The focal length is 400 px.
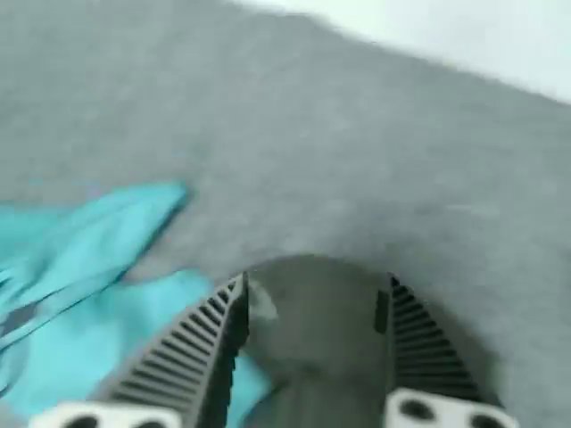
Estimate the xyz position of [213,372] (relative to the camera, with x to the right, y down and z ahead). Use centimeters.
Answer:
(-1.5, 3.4, 8.7)

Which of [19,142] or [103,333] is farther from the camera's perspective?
[19,142]

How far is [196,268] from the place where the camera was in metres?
0.340

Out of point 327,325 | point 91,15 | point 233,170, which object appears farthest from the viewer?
point 91,15

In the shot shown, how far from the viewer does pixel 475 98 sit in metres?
0.427

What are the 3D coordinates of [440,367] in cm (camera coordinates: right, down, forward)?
(3.3, 3.2, 8.6)

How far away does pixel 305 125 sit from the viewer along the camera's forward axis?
396 mm

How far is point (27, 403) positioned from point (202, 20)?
0.379 meters

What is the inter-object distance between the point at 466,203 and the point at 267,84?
8.94 inches

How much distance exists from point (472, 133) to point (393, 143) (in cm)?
8.6

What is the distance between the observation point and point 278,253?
35.1 centimetres

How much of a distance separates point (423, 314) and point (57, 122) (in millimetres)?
381

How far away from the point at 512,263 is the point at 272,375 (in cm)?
23.9

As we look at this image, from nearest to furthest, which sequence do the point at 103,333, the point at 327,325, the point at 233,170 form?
the point at 103,333
the point at 327,325
the point at 233,170

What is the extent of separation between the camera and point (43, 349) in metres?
0.292

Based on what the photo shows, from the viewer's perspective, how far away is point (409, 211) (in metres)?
0.377

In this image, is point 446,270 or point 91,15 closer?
point 446,270

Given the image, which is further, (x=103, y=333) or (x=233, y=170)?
(x=233, y=170)

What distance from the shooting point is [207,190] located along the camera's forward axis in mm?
364

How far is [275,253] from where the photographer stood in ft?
1.152

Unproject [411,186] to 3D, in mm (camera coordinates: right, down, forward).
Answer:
(122, -28, 385)

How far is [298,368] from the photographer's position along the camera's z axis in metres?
0.321

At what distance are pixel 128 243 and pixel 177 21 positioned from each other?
0.806 ft
